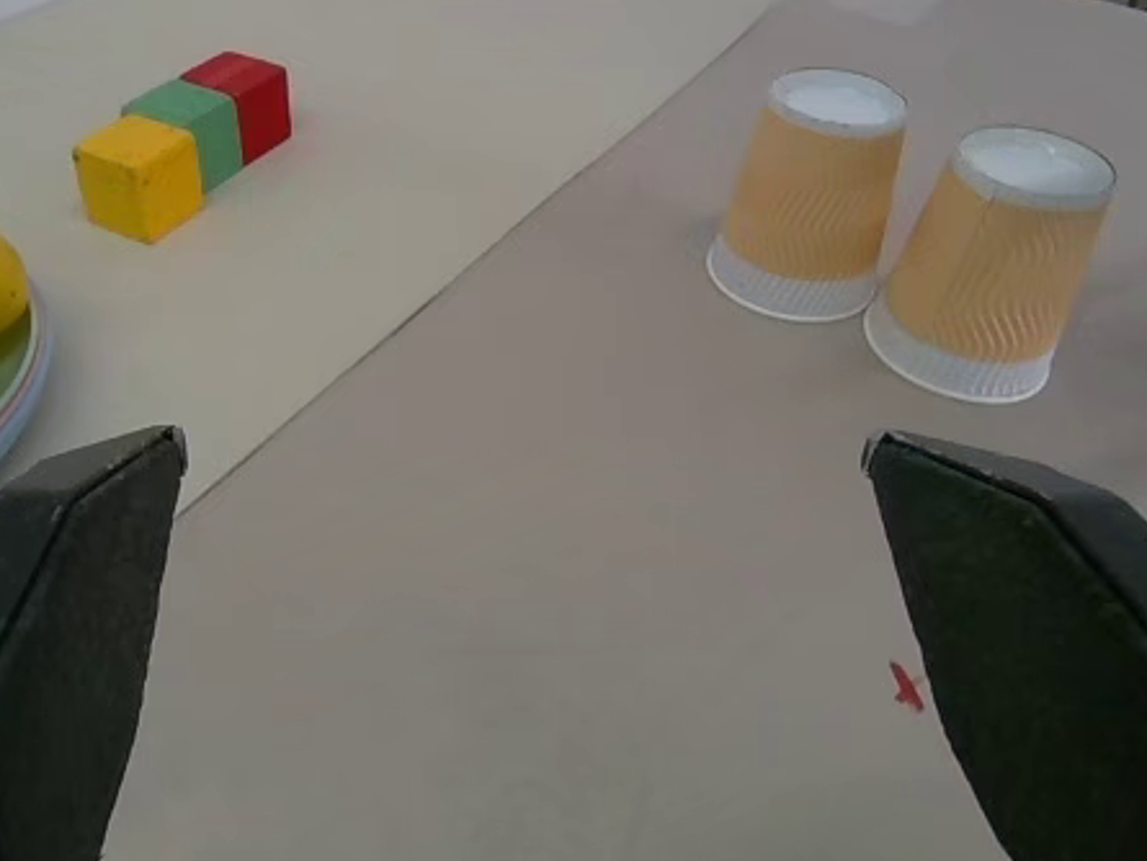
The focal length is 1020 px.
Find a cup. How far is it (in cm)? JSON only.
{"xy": [795, 248], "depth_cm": 41.2}
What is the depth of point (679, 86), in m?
0.601
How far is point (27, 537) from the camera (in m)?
0.073
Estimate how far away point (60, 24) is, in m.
0.670
